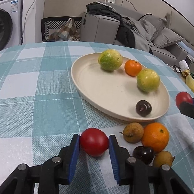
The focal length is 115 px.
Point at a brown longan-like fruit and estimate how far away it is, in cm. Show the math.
Position in the image: (133, 132)
Endpoints: (128, 143), (137, 122)
Apparent span = sqrt((137 - 128)^2 + (143 - 122)^2) = 23 px
Real span ≈ 2.7 cm
Distance from the camera = focal length * real span / apparent span = 115 * 2.7 / 23 = 13.5 cm
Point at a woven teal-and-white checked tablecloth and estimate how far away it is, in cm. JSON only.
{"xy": [13, 107], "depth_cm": 14.4}
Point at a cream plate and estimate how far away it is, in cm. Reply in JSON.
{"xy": [108, 92], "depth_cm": 19.7}
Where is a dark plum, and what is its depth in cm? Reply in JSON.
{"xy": [143, 108], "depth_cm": 16.2}
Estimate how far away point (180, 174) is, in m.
0.116
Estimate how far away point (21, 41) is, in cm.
79.4
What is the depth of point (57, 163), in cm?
7.4
